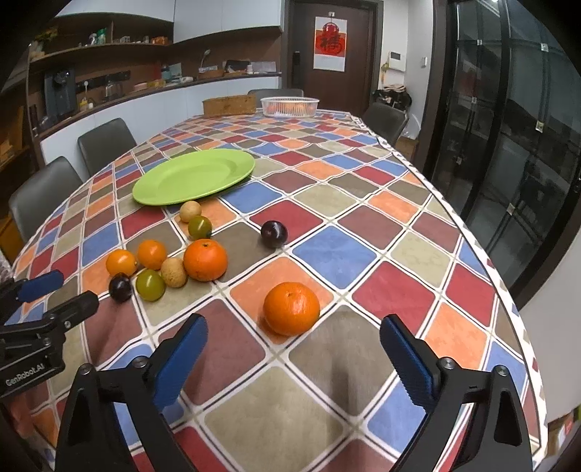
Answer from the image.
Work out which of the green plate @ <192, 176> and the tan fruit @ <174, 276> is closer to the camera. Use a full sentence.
Between the tan fruit @ <174, 276> and the green plate @ <192, 176>, the nearer to the camera turns out to be the tan fruit.
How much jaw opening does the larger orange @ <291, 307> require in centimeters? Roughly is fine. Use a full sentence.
The larger orange @ <291, 307> has a width of 4 cm.
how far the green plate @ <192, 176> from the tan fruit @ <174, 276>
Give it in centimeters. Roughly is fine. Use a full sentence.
The actual distance between the green plate @ <192, 176> and the tan fruit @ <174, 276> is close to 25 cm.
